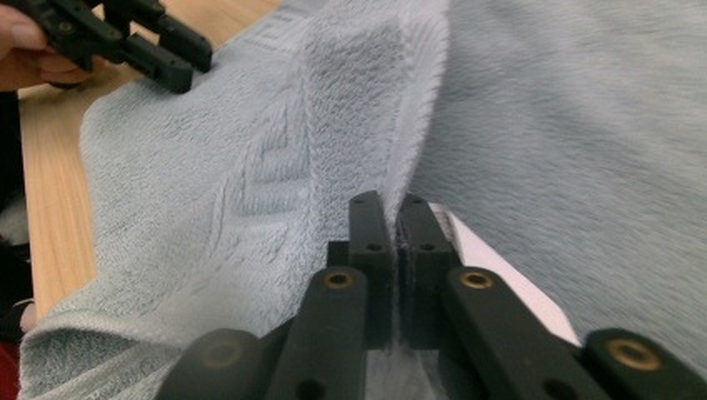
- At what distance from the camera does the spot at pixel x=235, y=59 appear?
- Approximately 254 mm.
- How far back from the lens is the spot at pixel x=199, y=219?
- 178 mm or so.
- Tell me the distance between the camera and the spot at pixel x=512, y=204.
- Depth: 136 mm.
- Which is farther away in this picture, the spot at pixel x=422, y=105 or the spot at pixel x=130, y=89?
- The spot at pixel x=130, y=89 is further away.
